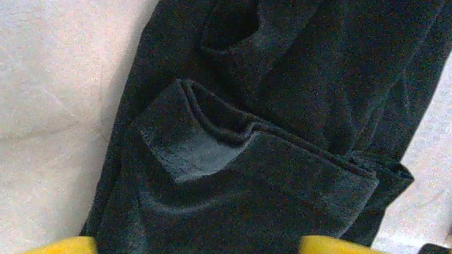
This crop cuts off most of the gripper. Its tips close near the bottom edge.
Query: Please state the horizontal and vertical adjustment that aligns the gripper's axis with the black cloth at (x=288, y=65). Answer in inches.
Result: Move 2.0 in right and 1.3 in up.
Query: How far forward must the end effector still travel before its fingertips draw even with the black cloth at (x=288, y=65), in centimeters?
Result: About 9.8 cm.
